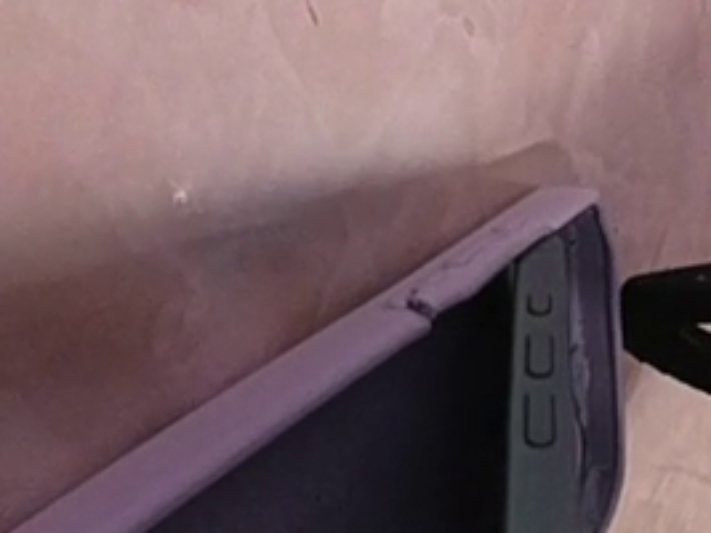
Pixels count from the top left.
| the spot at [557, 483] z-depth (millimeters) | 92 |
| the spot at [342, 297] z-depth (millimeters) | 129 |
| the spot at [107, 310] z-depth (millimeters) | 97 |
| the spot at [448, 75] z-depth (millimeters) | 143 |
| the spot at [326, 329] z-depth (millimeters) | 126 |
